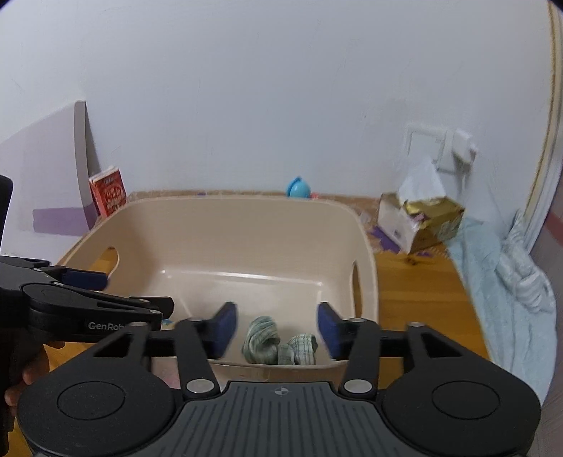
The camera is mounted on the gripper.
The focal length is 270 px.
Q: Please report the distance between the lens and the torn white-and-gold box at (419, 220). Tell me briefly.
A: 37.9 cm from the camera.
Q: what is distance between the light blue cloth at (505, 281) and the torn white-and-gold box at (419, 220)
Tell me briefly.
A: Around 26.2 cm, point to point.
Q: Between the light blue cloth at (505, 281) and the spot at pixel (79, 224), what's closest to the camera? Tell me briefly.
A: That would be the light blue cloth at (505, 281).
